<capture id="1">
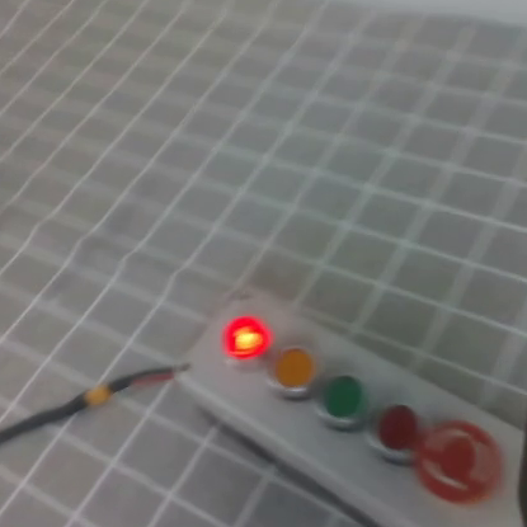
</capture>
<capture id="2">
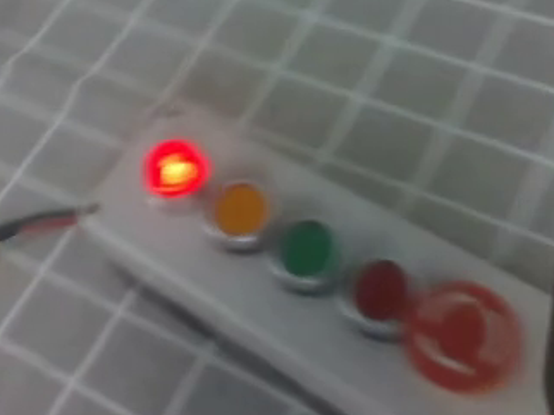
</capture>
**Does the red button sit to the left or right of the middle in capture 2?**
Right

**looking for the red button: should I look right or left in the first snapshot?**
Right

